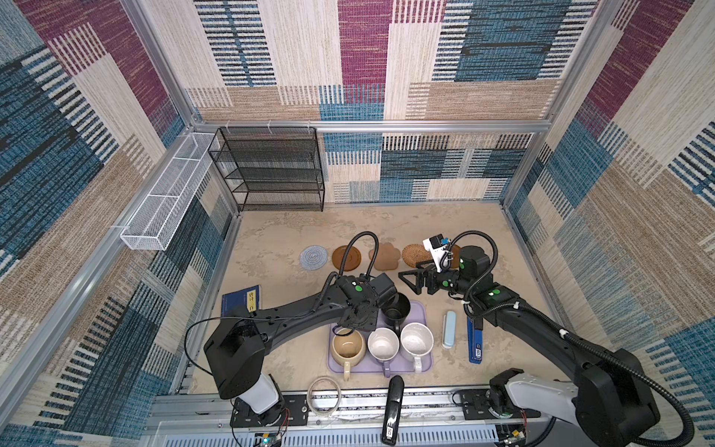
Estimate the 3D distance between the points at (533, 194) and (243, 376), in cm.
112.0
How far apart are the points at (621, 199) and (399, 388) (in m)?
0.742
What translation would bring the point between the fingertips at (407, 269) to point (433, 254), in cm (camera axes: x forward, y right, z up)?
-7.9, 5.3, 4.9
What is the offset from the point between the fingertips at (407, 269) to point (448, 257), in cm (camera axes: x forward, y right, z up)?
-8.7, 9.0, 4.1
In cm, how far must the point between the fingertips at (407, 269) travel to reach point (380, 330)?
19.0
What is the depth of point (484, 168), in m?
1.140
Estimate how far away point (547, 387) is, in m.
0.551
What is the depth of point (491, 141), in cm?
104.3
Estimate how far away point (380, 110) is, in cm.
93.9
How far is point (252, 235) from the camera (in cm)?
113.4
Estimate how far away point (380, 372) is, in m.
0.794
